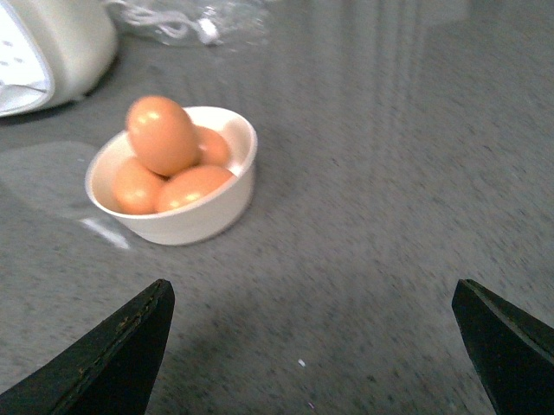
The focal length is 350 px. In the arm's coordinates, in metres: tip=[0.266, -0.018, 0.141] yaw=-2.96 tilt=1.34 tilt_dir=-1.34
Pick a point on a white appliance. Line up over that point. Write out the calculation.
White appliance: at (58, 43)
Where the gripper would land: (326, 398)
Error right in the picture ≈ -0.250 m
Error up in the picture ≈ 0.329 m
Picture right, in the arm's axes = (cos(yaw), sin(yaw)) = (cos(-2.96), sin(-2.96)) = (-0.984, -0.181)
Picture up, in the arm's axes = (-sin(yaw), cos(yaw)) = (0.181, -0.984)
Move = error right · picture right + error up · picture up = -0.250 · (-0.984, -0.181) + 0.329 · (0.181, -0.984) = (0.306, -0.278) m
Goal = tip + move = (0.266, -0.018) + (0.306, -0.278) = (0.572, -0.296) m
Distance to move = √(0.306² + (-0.278)²) = 0.413 m
Lined up already (within 0.02 m)? 0.413 ≥ 0.02, so no
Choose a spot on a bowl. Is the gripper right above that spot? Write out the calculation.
Bowl: at (199, 220)
Where the gripper would land: (326, 398)
Error right in the picture ≈ -0.068 m
Error up in the picture ≈ 0.094 m
Picture right, in the arm's axes = (cos(yaw), sin(yaw)) = (cos(-2.96), sin(-2.96)) = (-0.984, -0.181)
Picture up, in the arm's axes = (-sin(yaw), cos(yaw)) = (0.181, -0.984)
Move = error right · picture right + error up · picture up = -0.068 · (-0.984, -0.181) + 0.094 · (0.181, -0.984) = (0.084, -0.080) m
Goal = tip + move = (0.266, -0.018) + (0.084, -0.080) = (0.350, -0.098) m
Distance to move = √(0.084² + (-0.080)²) = 0.116 m
Lined up (within 0.02 m)? 0.116 ≥ 0.02, so no
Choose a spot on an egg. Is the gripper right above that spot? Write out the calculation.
Egg: at (162, 134)
Where the gripper would land: (326, 398)
Error right in the picture ≈ -0.083 m
Error up in the picture ≈ 0.127 m
Picture right, in the arm's axes = (cos(yaw), sin(yaw)) = (cos(-2.96), sin(-2.96)) = (-0.984, -0.181)
Picture up, in the arm's axes = (-sin(yaw), cos(yaw)) = (0.181, -0.984)
Move = error right · picture right + error up · picture up = -0.083 · (-0.984, -0.181) + 0.127 · (0.181, -0.984) = (0.105, -0.110) m
Goal = tip + move = (0.266, -0.018) + (0.105, -0.110) = (0.371, -0.128) m
Distance to move = √(0.105² + (-0.110)²) = 0.152 m
Lined up (within 0.02 m)? 0.152 ≥ 0.02, so no
